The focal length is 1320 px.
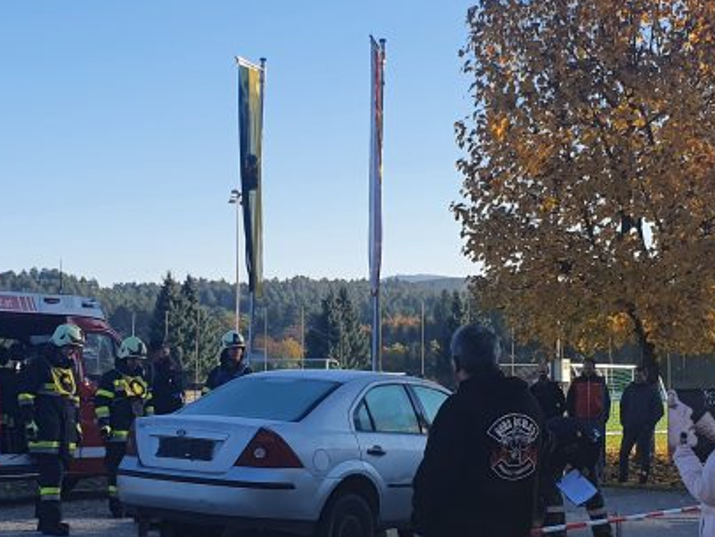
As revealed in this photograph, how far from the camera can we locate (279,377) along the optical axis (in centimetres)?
1098

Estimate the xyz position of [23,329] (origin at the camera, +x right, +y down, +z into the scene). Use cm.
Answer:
(-410, 75, 1602)

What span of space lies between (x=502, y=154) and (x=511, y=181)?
42cm

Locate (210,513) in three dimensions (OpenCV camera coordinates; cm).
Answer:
(-109, 183, 977)

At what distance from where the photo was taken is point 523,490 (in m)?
4.96

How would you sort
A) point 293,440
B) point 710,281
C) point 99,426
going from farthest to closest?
point 710,281
point 99,426
point 293,440

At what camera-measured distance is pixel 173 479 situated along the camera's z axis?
10052 millimetres

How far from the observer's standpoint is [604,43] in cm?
1984

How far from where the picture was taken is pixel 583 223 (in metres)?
19.8

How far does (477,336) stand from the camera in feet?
16.7

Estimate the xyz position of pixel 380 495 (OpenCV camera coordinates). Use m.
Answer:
(0.18, 1.82, 10.55)

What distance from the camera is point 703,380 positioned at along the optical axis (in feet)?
165

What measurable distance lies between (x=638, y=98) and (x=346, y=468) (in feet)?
35.6

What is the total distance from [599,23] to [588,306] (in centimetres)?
423

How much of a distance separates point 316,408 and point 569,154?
34.1ft

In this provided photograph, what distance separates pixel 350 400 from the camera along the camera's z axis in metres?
10.6

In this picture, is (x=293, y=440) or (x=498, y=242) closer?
(x=293, y=440)

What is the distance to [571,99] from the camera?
19.7 metres

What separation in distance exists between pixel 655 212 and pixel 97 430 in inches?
342

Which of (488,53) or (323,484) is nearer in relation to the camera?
(323,484)

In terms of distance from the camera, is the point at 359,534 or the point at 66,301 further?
the point at 66,301

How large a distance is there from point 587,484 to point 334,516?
1.94m

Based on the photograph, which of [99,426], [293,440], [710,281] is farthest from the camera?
[710,281]
